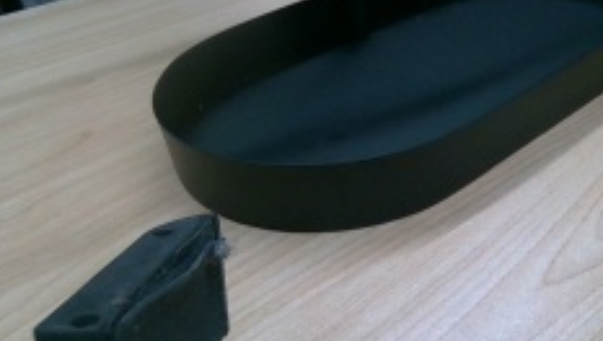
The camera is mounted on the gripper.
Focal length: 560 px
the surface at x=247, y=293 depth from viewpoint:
19.5 centimetres.
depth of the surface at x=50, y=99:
35.0 centimetres.
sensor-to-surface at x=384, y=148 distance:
25.1 centimetres.
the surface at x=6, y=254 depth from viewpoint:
23.5 centimetres.
